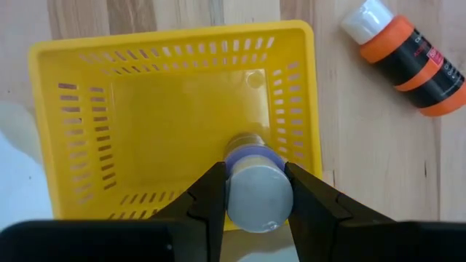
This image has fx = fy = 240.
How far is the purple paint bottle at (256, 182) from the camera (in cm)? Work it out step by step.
Actual size ≈ 2.3 cm
Edges: (227, 184), (289, 181)
Size in the image = √((289 − 227)² + (184 − 181)²) = 62 px
Depth = focal length × actual size ÷ size in the image = 240 × 2.3 ÷ 62 = 8.9 cm
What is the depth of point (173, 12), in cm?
18.0
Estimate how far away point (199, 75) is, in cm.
18.2
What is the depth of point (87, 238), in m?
0.035
